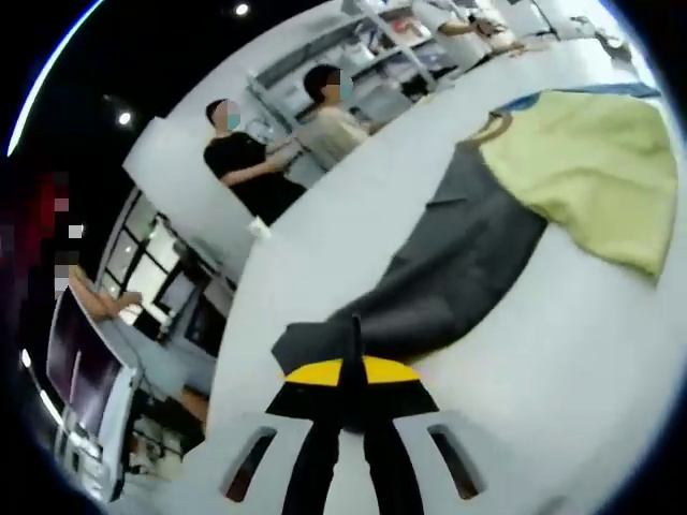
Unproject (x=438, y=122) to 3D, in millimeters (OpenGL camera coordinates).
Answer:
(227, 343, -473)

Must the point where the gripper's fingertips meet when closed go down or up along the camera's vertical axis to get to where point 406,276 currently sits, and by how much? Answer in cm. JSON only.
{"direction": "up", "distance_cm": 3.4}

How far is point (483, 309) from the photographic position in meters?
0.128

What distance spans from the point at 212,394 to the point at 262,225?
2.209ft

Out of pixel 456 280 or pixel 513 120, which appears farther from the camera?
pixel 513 120

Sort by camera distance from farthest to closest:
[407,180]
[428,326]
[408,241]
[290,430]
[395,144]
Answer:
[395,144]
[407,180]
[408,241]
[428,326]
[290,430]

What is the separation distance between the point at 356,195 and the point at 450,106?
0.438 meters

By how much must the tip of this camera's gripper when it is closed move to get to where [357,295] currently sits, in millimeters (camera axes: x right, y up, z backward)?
(12, 12, -105)

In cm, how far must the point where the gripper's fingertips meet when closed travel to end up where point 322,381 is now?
4.2

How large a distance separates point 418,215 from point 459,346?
17.0 centimetres

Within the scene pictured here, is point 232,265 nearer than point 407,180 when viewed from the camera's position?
No

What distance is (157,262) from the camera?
2602 mm

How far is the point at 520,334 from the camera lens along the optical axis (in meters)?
0.100

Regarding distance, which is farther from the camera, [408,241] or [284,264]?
[284,264]

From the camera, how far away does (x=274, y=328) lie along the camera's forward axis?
297 mm

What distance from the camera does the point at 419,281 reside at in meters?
0.185

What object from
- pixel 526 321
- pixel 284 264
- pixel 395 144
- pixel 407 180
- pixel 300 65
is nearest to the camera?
pixel 526 321

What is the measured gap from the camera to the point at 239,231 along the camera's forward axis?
7.586 ft

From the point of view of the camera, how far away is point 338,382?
8.5 cm

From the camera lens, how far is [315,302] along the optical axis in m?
0.276

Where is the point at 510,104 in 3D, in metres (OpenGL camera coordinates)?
(0.296, 0.281, -0.266)

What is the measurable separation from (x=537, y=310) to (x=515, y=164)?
0.171m

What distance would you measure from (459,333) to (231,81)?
310.3 centimetres

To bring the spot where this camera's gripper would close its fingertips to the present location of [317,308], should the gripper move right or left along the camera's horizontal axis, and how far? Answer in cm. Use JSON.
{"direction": "left", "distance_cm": 3.5}

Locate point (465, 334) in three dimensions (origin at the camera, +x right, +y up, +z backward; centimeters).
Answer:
(7.5, -4.9, -12.7)

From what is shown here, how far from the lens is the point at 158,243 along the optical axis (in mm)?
2555

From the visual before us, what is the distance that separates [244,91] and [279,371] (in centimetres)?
291.8
